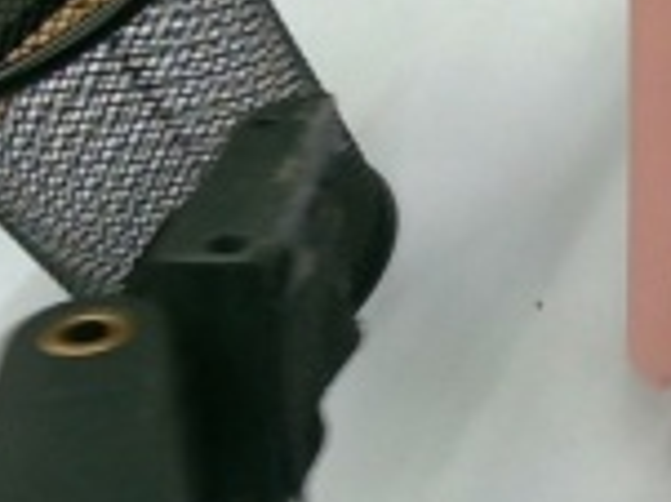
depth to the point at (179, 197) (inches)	8.1
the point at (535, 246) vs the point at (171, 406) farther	point at (535, 246)
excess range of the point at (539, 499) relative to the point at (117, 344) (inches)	4.1
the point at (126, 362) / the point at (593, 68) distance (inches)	8.6
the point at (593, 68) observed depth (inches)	10.5
